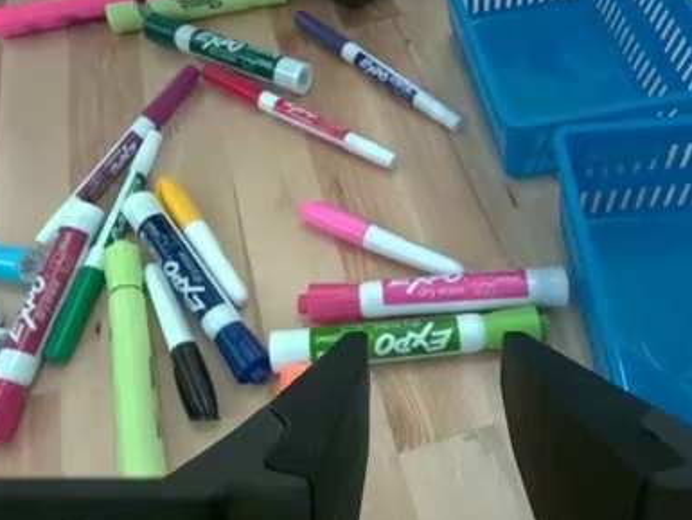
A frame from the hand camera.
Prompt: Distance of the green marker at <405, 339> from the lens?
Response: That's 9.8 inches.

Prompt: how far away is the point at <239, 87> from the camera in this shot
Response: 13.6 inches or so.

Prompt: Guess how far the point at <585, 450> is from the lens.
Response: Roughly 2.7 inches from the viewpoint.

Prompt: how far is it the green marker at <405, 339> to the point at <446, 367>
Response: 1.0 inches

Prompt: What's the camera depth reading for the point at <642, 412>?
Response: That's 2.7 inches.

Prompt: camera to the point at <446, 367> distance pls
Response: The camera is 10.1 inches from the point at <446, 367>.

